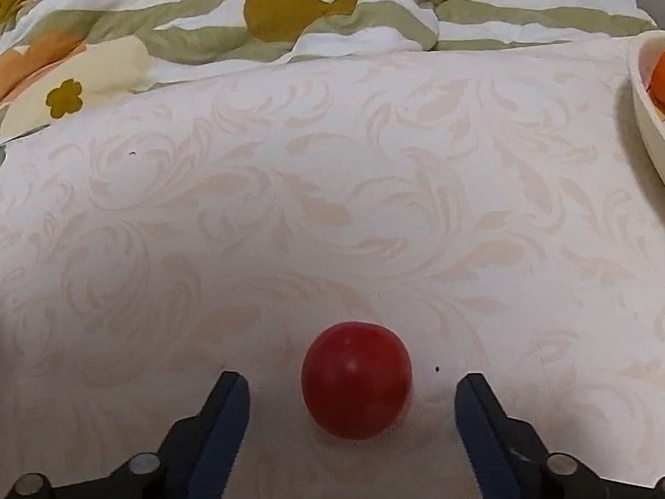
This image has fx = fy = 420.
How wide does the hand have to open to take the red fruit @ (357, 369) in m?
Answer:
0.030 meters
